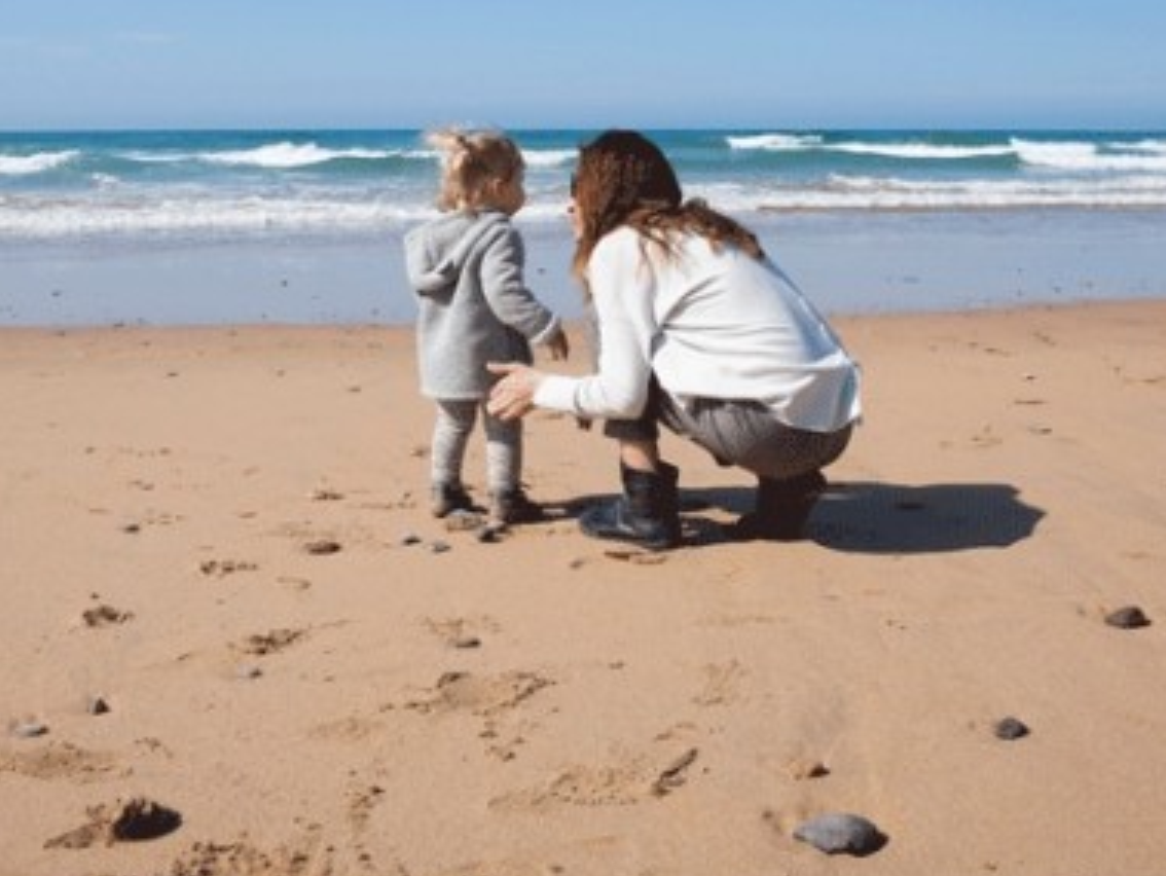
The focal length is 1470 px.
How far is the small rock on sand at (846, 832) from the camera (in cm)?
265.4
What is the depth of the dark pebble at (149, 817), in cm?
273.8
